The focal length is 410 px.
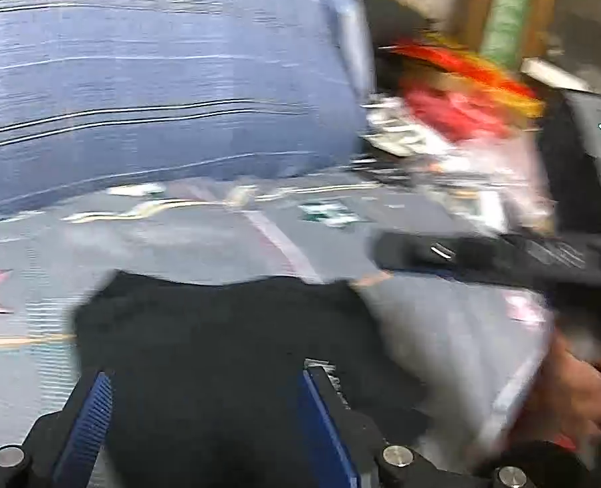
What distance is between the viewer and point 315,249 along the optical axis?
0.461 m

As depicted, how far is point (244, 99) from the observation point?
23.27 inches

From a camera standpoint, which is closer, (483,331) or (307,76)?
(483,331)

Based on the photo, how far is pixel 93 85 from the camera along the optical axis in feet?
1.354

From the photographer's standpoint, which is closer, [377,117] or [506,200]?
[506,200]

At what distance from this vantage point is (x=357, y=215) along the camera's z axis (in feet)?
1.919

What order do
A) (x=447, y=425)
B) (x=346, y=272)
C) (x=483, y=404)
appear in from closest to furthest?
(x=447, y=425), (x=483, y=404), (x=346, y=272)

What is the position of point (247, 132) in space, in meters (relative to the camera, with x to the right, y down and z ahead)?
(-0.077, -0.171, 0.610)

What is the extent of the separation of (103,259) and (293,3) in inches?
22.01

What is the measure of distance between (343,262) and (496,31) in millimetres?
1561

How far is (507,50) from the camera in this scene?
1.434 meters

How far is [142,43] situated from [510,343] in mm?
592

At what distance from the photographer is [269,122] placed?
0.638 m

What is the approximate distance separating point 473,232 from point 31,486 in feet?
2.476

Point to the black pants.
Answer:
(223, 366)

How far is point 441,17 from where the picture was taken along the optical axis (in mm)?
1509

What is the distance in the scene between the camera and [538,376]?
44.6 cm

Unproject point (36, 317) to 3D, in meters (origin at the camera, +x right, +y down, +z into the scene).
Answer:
(-0.191, 0.053, 0.254)

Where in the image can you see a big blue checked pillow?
(9, 71)
